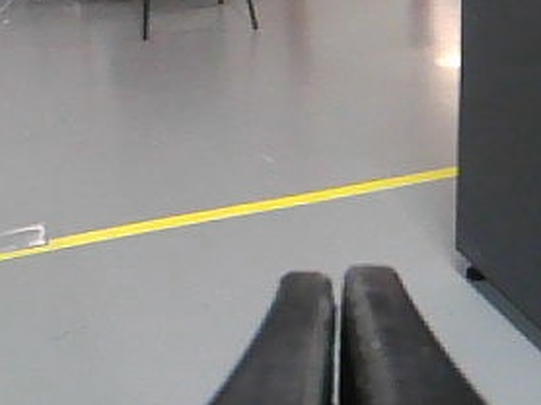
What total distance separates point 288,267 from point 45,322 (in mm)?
495

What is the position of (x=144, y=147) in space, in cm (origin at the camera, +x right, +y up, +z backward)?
(-35.0, 15.6, -270.9)

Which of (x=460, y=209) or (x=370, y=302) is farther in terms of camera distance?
(x=460, y=209)

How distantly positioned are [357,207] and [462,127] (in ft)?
1.653

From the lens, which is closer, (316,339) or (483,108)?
(316,339)

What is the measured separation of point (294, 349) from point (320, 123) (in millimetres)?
2726

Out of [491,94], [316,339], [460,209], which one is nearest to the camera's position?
[316,339]

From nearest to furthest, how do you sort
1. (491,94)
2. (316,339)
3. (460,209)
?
(316,339) < (491,94) < (460,209)

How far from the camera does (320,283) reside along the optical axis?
0.393 feet

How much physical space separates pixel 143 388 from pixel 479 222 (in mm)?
692

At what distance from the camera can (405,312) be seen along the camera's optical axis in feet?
0.362

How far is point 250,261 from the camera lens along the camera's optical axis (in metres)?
2.080

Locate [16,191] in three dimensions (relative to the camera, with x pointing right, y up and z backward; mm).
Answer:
(-637, 30, -2479)

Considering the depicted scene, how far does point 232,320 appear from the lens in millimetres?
1871

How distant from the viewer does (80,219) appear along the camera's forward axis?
2.316m

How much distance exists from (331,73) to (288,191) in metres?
0.963

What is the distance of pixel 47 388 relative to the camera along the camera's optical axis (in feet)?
5.615

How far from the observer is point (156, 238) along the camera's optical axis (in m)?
2.199

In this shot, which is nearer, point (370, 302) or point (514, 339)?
point (370, 302)

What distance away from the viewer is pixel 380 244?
83.31 inches

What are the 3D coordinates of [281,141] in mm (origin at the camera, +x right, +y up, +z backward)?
(29, 171, -2694)

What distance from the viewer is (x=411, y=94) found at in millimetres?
3012
